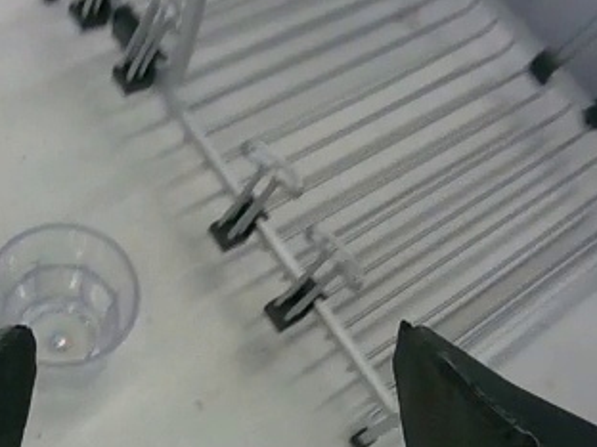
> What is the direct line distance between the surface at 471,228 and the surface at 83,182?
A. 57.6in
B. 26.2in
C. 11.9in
C
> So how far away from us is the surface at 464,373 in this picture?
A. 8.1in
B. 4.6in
B
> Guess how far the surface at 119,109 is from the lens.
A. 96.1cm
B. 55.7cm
B
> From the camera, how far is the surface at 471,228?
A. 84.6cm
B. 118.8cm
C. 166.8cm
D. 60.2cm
D
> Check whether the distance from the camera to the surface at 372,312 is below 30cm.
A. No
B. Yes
A
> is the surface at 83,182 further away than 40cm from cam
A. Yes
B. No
A
